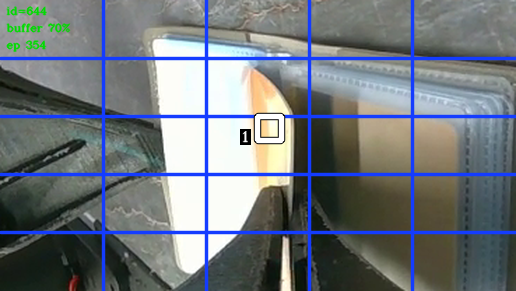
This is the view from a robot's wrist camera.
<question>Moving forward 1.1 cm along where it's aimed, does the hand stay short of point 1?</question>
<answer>Yep</answer>
